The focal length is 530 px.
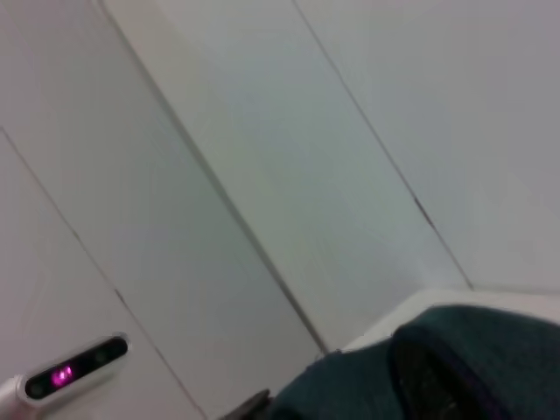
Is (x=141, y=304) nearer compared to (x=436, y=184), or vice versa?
(x=436, y=184)

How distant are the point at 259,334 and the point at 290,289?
14.2 cm

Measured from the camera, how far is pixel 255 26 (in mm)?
707

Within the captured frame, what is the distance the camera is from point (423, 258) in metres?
0.71

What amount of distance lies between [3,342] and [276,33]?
0.96 m

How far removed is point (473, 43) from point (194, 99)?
2.309 feet

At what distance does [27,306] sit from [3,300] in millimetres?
52

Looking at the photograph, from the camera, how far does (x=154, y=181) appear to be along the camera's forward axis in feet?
4.17

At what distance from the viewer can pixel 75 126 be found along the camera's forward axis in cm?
123.9

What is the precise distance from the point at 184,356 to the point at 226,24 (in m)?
0.80

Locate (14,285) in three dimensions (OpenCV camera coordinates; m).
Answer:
(-0.613, 0.167, 1.207)

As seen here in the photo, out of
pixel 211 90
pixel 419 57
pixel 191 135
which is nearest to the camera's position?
pixel 419 57

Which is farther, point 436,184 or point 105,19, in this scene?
point 105,19

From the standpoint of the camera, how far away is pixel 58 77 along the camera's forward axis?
123.1cm

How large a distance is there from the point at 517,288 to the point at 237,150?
1.956 feet

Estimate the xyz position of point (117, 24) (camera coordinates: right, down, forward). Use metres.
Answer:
(-0.377, -0.421, 1.197)

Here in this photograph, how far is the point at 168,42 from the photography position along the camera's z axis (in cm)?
99.1

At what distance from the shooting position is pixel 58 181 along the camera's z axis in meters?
1.23

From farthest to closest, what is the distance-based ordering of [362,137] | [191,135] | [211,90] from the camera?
[191,135]
[211,90]
[362,137]

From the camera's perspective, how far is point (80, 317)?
1229 mm

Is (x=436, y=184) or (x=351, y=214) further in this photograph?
(x=351, y=214)

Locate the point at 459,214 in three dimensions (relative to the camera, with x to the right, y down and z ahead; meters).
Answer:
(0.195, 0.003, 0.598)

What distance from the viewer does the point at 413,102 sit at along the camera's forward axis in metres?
0.55
